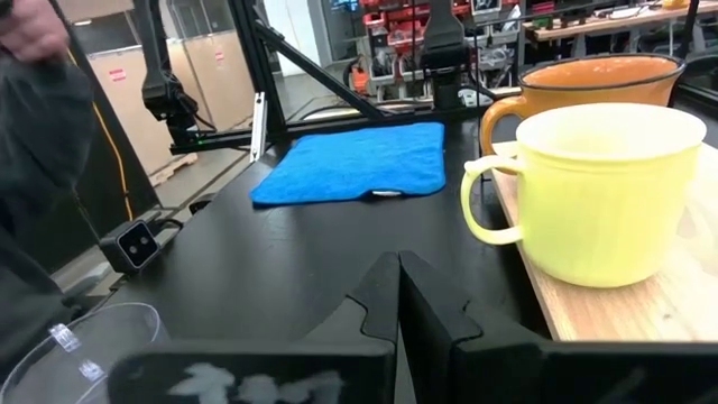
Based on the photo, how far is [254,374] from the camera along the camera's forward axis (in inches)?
1.39

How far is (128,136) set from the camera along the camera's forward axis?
2.763 meters

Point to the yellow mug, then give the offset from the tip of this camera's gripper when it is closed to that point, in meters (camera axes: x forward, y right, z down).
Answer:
(599, 192), offset (0.075, 0.112, -0.024)

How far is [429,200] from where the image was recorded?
0.430 m

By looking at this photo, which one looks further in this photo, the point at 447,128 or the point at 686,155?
the point at 447,128

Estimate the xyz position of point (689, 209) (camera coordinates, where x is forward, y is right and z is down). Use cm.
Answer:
(26.3, 24.1, 0.4)

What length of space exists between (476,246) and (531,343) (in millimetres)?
318

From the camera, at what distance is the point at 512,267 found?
306 mm

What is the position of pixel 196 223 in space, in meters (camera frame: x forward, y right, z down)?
(0.484, -0.219, 0.027)

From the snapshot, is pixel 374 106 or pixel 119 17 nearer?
pixel 374 106

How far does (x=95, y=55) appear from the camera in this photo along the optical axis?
286.9cm

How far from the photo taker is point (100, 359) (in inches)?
8.83

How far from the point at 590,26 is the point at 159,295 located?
2.459m

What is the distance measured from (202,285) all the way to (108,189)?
2590mm

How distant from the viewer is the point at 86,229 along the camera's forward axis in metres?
2.309

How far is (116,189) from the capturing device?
8.156ft

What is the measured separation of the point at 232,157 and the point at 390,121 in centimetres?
316.9

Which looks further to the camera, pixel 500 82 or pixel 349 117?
pixel 500 82
